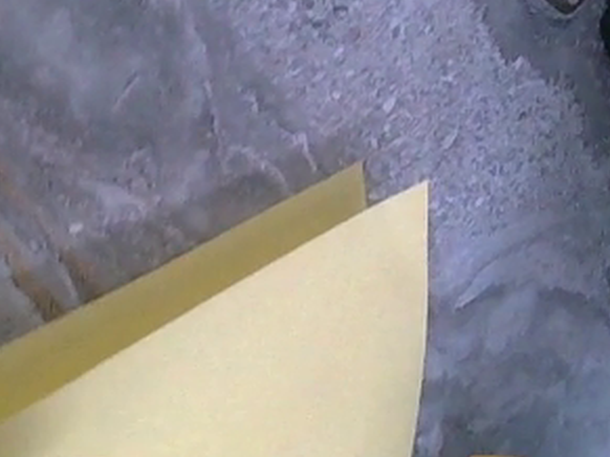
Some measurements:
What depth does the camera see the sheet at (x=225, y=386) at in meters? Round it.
0.14
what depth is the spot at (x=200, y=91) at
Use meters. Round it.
0.12
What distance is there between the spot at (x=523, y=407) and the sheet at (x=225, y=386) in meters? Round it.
0.12
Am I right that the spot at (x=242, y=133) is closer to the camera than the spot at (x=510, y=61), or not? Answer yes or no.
yes
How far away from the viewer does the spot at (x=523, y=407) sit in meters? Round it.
0.23
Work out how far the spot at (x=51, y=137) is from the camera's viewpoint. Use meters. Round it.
0.11
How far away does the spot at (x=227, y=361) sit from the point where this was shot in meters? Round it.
0.14
